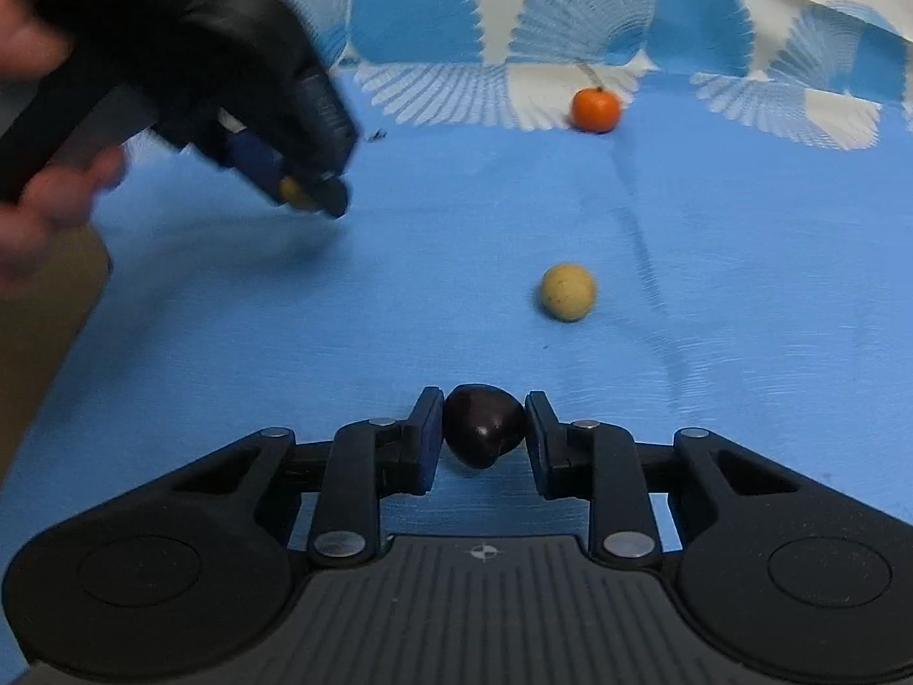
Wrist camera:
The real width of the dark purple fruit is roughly 2 cm.
